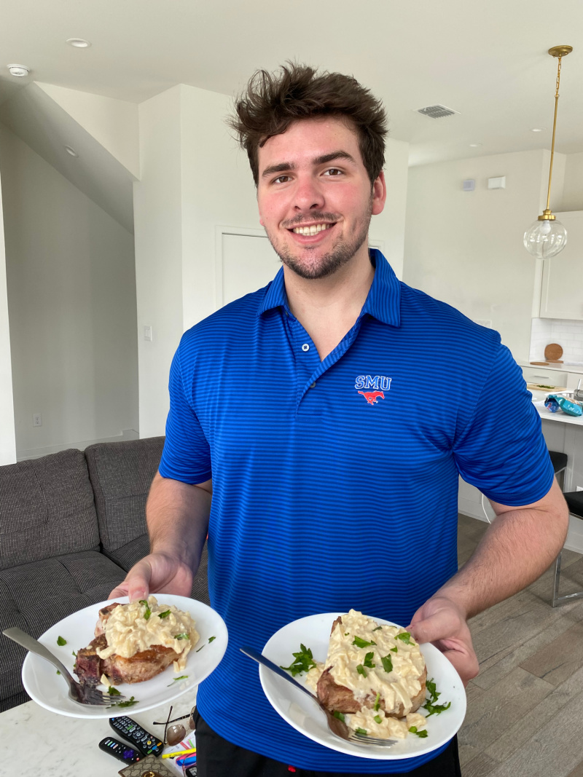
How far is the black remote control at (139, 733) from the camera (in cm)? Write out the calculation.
Opposite edges: (109, 718), (159, 754)
True span parallel to the image plane: about 16.1 cm
Span in pixels = sqrt((159 - 109)^2 + (754 - 718)^2) = 62 px
Focal length: about 600 px
Depth = focal length * true span / span in pixels = 600 * 16.1 / 62 = 155.8 cm
